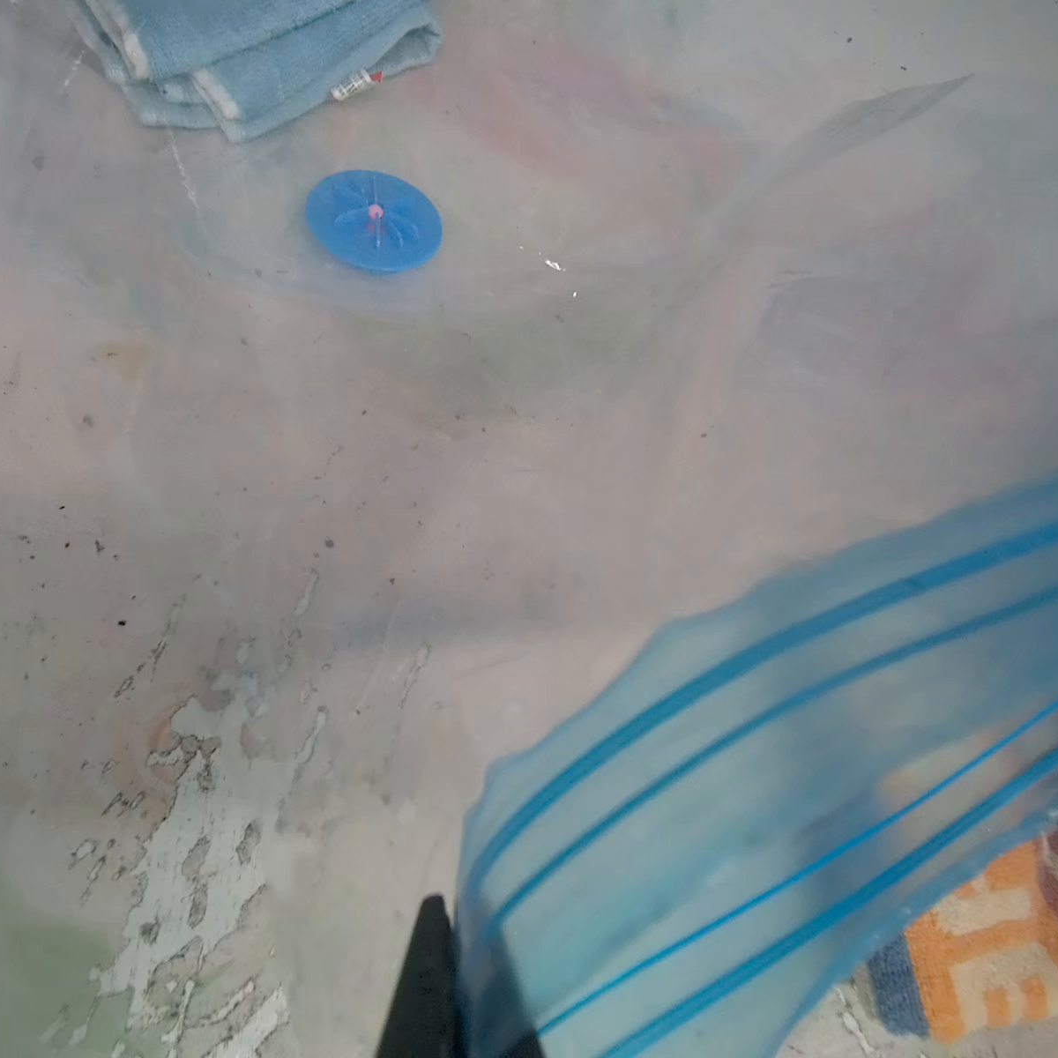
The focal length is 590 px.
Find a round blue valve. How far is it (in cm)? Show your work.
Position in the image: (371, 218)
Edge pixels: (307, 199), (440, 243)
Apparent size = sqrt((440 - 307)**2 + (243 - 199)**2) = 140 px
Real size ~ 5.5 cm
Distance from the camera = focal length * real size / apparent size = 590 * 5.5 / 140 = 23.2 cm
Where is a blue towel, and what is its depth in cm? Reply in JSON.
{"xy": [212, 63], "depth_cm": 24.3}
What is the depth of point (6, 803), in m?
0.174
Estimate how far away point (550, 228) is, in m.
0.256
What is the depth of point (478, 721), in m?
0.204
